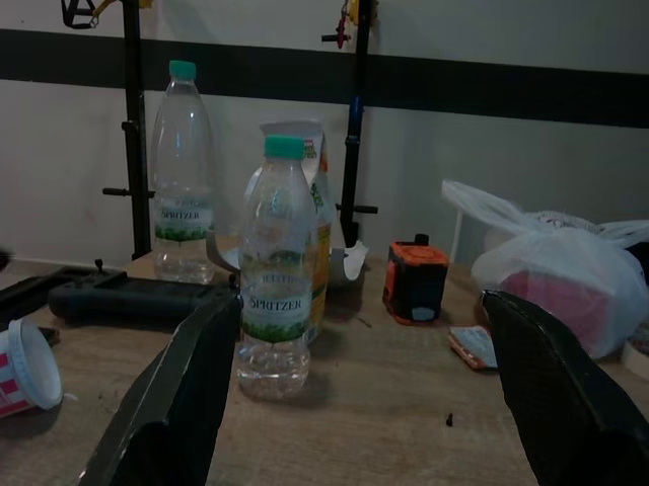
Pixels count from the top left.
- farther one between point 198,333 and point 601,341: Point 601,341
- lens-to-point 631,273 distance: 45.8 cm
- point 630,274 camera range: 45.6 cm
